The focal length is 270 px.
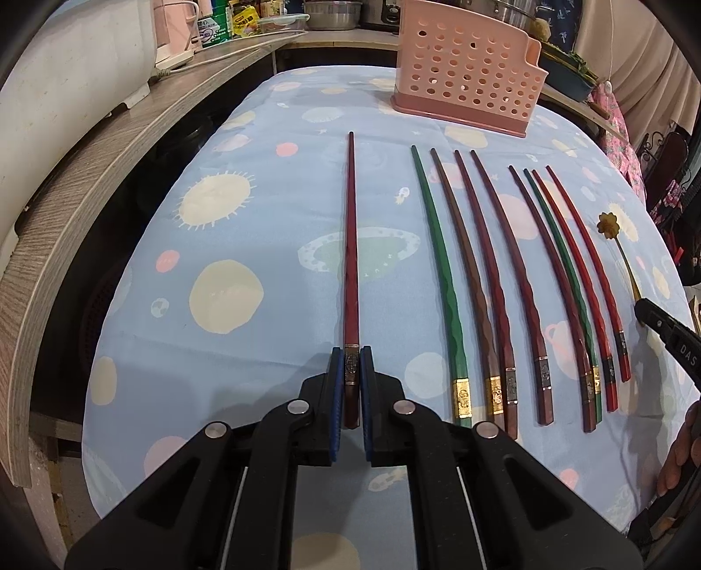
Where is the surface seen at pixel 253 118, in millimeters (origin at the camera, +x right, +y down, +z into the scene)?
(-112, -191, 253)

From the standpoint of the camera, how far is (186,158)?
1.242 feet

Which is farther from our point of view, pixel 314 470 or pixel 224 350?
pixel 224 350

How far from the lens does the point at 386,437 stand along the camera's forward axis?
6.5 cm

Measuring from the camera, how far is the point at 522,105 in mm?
227

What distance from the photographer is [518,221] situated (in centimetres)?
17.8

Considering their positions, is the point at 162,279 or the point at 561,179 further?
the point at 561,179

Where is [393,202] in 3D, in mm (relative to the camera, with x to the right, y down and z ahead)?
(30, -57, 181)

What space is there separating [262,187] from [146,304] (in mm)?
120

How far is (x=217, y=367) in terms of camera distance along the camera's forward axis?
122 mm

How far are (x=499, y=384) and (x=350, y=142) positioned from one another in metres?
0.22

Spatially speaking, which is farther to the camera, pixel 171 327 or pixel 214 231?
pixel 214 231

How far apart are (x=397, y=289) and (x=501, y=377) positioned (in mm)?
77

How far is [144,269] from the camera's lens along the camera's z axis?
149 mm

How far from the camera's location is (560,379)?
118mm

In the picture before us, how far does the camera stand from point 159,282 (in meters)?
0.14

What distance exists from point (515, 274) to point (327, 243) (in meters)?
0.12

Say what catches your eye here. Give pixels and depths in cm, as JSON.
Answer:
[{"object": "pink holder", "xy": [465, 79], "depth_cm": 21.4}, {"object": "blue planet-print tablecloth", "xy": [219, 228], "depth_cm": 16.7}]
